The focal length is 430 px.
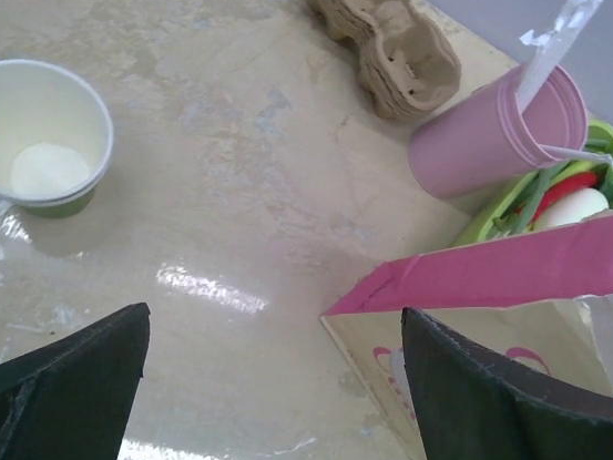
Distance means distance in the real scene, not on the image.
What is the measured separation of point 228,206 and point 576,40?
54.8 cm

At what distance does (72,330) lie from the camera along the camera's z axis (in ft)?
1.162

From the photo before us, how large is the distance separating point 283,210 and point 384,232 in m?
0.127

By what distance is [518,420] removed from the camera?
72 mm

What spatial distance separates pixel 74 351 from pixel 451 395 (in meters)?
0.089

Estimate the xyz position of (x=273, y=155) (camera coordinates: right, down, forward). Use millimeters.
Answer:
(-36, -79, 464)

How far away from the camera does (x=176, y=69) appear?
436 mm

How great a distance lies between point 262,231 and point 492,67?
0.445m

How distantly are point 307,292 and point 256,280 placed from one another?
0.057 m

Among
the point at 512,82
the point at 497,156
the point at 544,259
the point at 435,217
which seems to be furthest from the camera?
the point at 435,217

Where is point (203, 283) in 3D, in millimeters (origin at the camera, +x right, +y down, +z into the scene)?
(-98, 51, 408)

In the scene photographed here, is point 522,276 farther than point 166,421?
No

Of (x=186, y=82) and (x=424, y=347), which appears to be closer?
(x=424, y=347)

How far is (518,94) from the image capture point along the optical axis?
16.01 inches

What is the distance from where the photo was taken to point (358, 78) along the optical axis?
0.525 metres

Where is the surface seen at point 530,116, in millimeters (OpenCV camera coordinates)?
(253, -127, 494)

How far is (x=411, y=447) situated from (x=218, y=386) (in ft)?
0.729

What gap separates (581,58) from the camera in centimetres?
64.1

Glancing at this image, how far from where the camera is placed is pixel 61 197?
263 mm

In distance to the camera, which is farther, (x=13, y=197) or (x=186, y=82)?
(x=186, y=82)

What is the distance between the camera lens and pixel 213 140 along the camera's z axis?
0.438 metres

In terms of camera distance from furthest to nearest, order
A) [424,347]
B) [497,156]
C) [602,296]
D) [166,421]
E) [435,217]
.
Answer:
[435,217], [497,156], [166,421], [602,296], [424,347]

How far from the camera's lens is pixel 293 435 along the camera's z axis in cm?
41.7
